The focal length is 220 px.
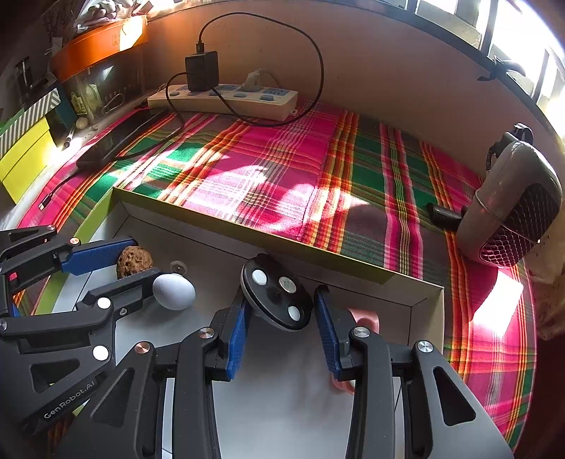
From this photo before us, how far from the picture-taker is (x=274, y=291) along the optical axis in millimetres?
108

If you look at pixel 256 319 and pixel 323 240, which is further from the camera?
pixel 323 240

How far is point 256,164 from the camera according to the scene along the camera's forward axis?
20.2cm

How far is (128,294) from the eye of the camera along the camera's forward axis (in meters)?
0.093

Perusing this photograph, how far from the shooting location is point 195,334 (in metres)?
0.076

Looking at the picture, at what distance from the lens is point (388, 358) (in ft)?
0.197

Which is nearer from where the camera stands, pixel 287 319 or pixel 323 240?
pixel 287 319

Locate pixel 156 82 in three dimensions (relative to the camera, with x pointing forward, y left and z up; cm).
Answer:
(36.5, 30.5, 37.6)

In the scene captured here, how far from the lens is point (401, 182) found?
0.704ft

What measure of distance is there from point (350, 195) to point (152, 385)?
0.633ft

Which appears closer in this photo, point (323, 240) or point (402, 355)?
point (402, 355)

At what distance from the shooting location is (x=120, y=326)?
0.106m

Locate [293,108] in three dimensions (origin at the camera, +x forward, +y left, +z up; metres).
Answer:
(0.276, -0.018, 0.187)

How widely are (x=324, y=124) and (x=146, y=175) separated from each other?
0.236 meters

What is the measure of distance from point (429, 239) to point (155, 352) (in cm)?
21.9

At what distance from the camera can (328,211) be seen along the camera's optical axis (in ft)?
0.573

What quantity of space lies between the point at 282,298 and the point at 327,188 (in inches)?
4.70

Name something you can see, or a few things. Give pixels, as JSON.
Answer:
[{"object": "windows", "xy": [511, 21]}]
